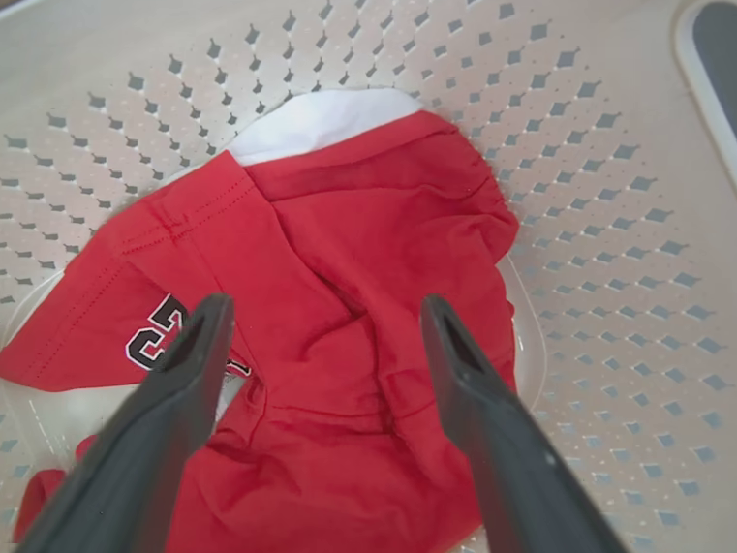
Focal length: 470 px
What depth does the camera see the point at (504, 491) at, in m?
0.07 m

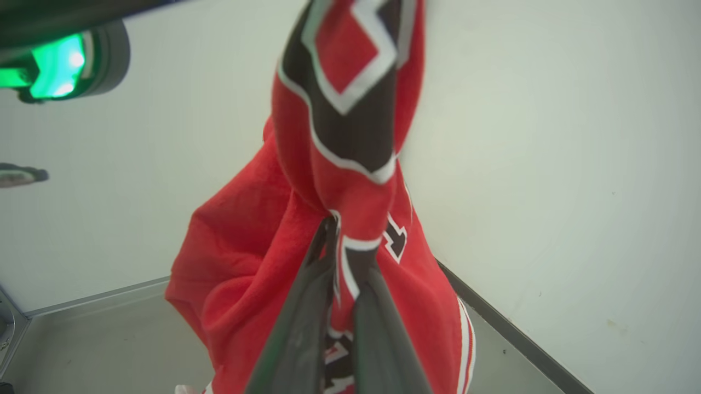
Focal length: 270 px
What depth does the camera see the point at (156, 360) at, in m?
0.61 m

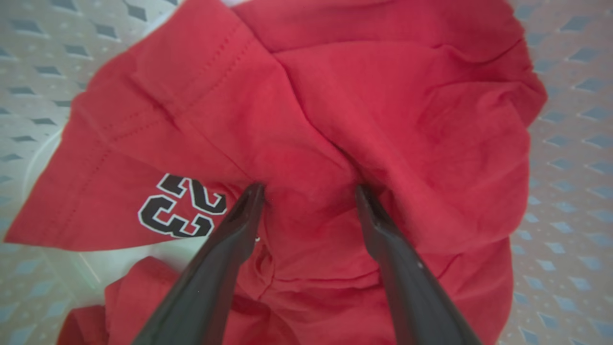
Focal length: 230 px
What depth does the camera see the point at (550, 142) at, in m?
0.10 m

